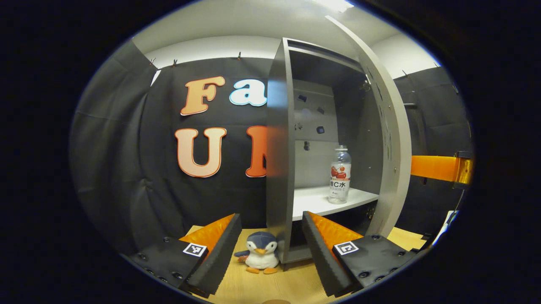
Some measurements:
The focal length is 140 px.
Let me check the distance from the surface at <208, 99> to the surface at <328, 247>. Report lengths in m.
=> 0.841 meters
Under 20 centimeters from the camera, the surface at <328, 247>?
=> yep
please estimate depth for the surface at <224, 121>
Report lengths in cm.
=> 68.3 centimeters
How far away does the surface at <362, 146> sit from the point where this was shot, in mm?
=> 480 millimeters
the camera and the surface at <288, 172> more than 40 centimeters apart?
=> nope
